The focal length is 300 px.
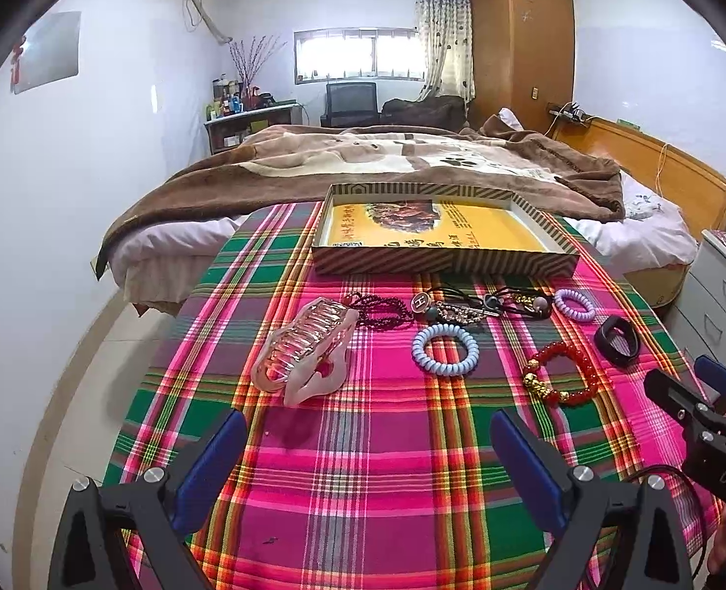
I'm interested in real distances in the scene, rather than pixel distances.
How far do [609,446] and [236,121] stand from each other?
2.76 metres

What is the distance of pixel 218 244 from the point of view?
537mm

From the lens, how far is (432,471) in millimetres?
156

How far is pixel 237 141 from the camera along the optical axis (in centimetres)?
210.3

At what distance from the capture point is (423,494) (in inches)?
5.68

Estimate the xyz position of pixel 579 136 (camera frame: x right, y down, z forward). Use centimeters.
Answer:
(141.1, -110.3, 141.6)

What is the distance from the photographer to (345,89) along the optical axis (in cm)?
215.7

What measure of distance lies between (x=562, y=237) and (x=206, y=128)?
100.30 inches

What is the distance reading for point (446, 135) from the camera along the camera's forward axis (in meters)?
1.69

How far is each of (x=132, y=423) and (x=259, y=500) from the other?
13.2cm

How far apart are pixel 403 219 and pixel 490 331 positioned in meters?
0.24

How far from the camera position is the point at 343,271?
0.32 metres

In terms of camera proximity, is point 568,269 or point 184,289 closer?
point 568,269

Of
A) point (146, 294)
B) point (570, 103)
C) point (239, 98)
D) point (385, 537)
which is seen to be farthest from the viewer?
point (239, 98)

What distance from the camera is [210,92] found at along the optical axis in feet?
6.13

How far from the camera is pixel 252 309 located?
283 mm

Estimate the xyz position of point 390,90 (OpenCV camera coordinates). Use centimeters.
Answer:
(22.9, -182.5, 222.0)

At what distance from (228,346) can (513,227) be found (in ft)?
1.41

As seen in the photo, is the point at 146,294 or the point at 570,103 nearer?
the point at 146,294

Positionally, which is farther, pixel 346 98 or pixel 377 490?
pixel 346 98

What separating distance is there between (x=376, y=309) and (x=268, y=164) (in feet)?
2.26

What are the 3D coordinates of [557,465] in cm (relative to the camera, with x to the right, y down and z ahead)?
(5.6, 4.8, 6.3)

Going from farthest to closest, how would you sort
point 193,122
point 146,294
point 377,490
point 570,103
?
point 193,122
point 570,103
point 146,294
point 377,490
